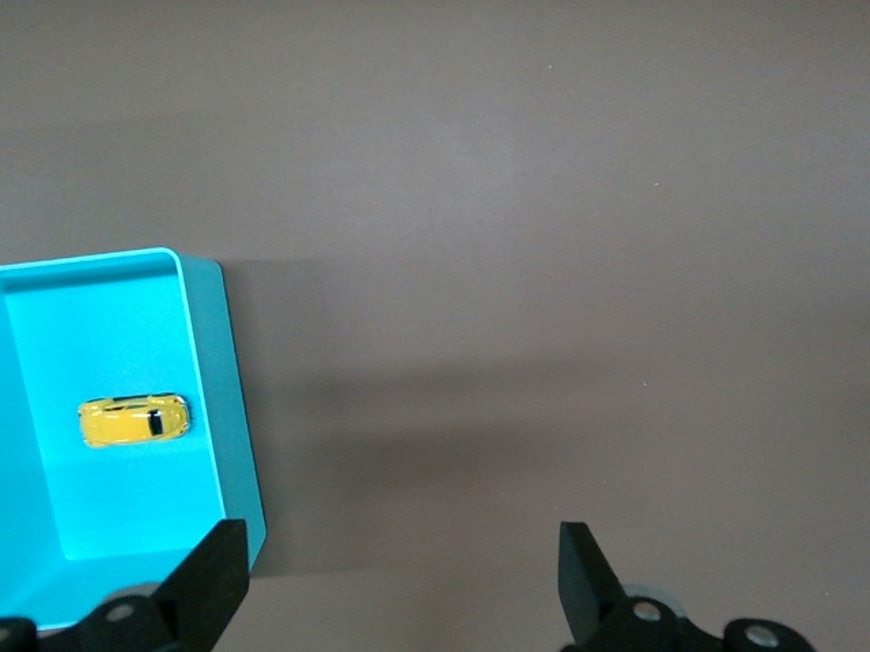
Question: Where should a robot be, right or left of the car, to pull it away from the side edge of the picture it's nearest?
(A) right
(B) left
Answer: (A) right

Question: Turning the image 90 degrees clockwise, in which half would the bin near (x=224, y=393) land, bottom or top?
(A) top
(B) bottom
Answer: (A) top

Question: If the goal is to get the bin near (x=224, y=393) nearer the photo's vertical midline, should I tap its left or right side?
(A) left
(B) right
Answer: (A) left

Question: Which way should the wrist camera pan, right or left, to push the car out of the image soonest?
(A) left
(B) right
Answer: (B) right

